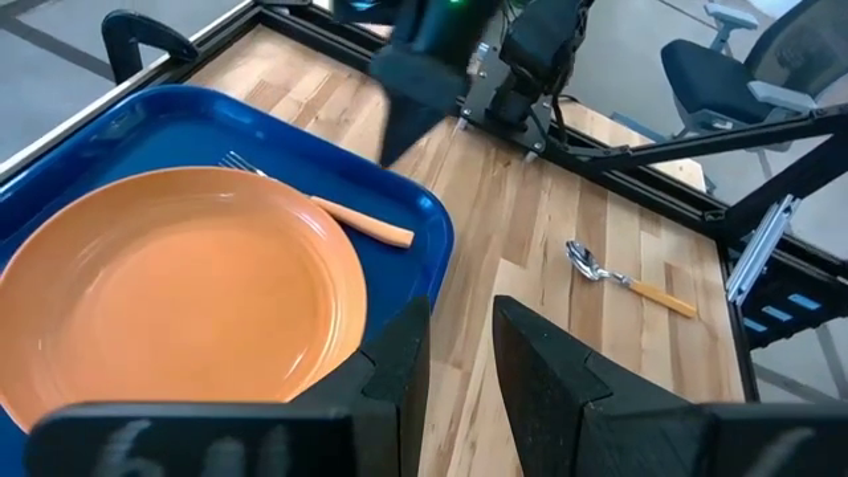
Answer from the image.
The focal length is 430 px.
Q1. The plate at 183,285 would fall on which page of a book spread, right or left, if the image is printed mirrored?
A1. Right.

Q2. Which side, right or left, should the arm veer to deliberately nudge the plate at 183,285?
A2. Left.

